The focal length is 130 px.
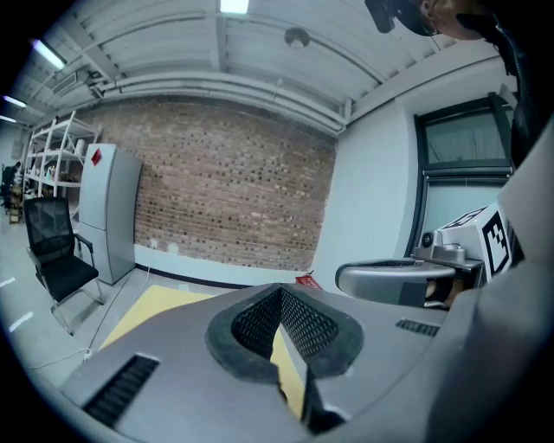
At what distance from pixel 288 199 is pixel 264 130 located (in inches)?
38.49

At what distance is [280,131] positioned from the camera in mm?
1563

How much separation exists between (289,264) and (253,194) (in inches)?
44.05

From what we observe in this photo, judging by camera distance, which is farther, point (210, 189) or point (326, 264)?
point (326, 264)

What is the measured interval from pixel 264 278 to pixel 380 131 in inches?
93.14

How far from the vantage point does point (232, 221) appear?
5.124ft

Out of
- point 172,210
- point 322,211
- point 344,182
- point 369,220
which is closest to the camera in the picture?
point 369,220

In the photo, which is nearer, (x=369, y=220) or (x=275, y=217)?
(x=369, y=220)

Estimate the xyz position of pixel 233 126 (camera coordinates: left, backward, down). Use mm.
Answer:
(574, -1396, -1168)

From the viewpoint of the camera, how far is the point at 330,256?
161.4cm

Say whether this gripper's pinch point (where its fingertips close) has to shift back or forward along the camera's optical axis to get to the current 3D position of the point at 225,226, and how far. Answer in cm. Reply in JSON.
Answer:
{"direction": "forward", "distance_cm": 143.5}

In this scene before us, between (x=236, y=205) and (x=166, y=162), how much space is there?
1.06 metres

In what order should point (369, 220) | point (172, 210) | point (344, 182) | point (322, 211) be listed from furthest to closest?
point (322, 211) > point (344, 182) > point (172, 210) > point (369, 220)

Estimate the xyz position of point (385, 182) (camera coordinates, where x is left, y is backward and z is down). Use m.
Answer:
(-1.007, -1.007, -0.350)

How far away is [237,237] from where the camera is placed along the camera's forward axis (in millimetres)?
1604

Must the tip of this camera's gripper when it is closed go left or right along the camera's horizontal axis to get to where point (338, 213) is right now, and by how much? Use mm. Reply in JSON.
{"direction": "right", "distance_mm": 777}

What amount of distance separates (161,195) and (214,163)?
77.4 centimetres

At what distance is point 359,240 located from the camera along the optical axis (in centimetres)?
122.1

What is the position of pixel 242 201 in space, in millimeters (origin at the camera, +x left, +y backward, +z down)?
(443, -1563, -221)

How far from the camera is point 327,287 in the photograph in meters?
1.52

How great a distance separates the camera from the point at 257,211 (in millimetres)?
1630

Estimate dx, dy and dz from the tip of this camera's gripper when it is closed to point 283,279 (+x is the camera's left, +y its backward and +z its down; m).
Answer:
(-0.062, -1.757, 0.869)

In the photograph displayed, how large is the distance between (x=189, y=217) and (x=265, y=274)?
1268 mm

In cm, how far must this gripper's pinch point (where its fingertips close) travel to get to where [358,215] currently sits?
146.5

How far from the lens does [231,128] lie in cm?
139.5

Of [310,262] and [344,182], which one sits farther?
[310,262]

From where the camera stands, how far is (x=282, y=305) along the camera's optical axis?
9.6 cm
